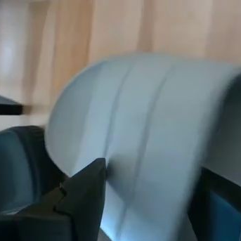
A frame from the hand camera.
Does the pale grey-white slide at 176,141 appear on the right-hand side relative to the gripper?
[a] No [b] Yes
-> b
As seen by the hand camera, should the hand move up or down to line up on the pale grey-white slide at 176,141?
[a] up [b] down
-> a
